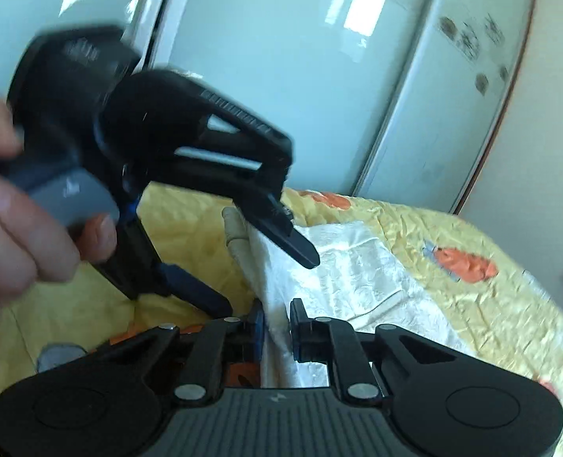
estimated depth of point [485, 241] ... 0.604 metres
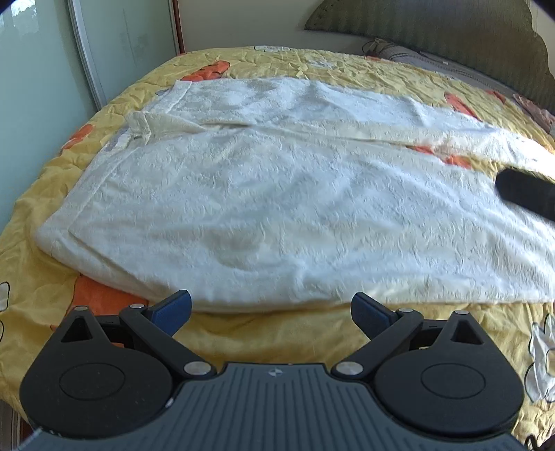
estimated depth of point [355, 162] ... 0.255 metres
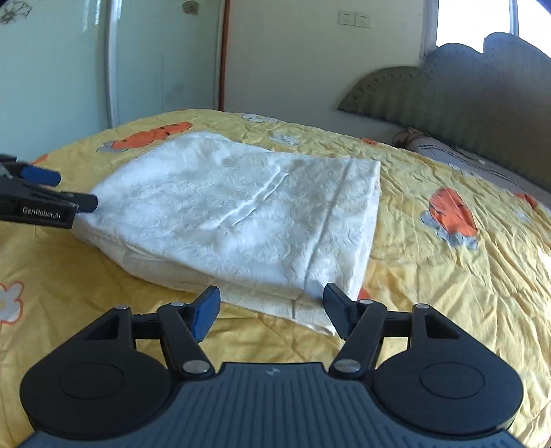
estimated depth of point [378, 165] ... 0.252 metres
